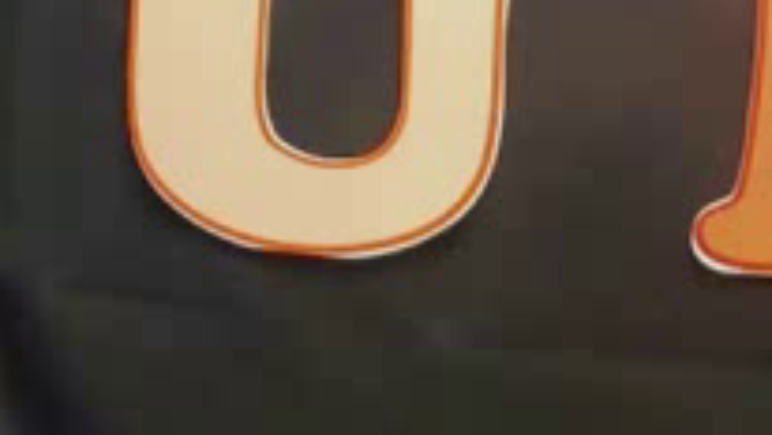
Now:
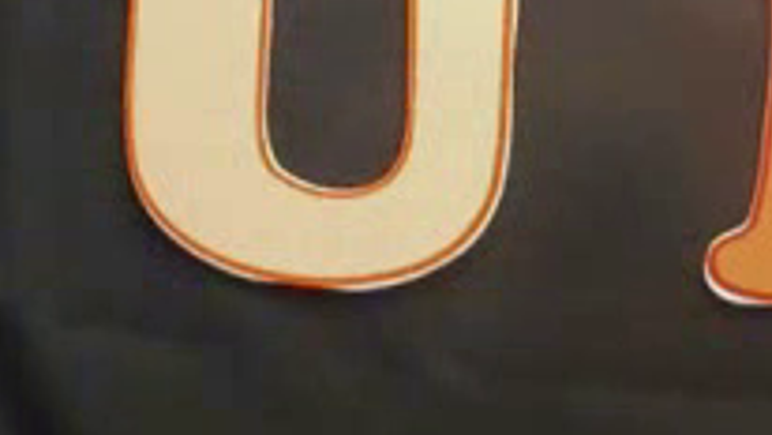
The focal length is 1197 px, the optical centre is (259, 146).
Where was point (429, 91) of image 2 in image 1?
[423, 65]
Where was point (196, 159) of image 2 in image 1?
[197, 131]
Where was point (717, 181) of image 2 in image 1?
[705, 154]
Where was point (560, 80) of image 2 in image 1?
[552, 55]
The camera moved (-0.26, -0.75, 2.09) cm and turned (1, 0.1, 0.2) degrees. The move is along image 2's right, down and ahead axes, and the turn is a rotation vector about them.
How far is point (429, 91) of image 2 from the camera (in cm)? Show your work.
In image 1: (423, 65)
Lens distortion: too large to triangulate
Depth by eye: about 78.9 cm
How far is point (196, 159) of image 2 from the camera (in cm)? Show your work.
In image 1: (197, 131)
Lens distortion: small
Without the rotation = (197, 131) rotated by (-1, -0.1, -0.2) degrees = (195, 152)
Disparity in y = 152 - 159 = -7 px, too small to triangulate
Depth by eye: about 85.8 cm
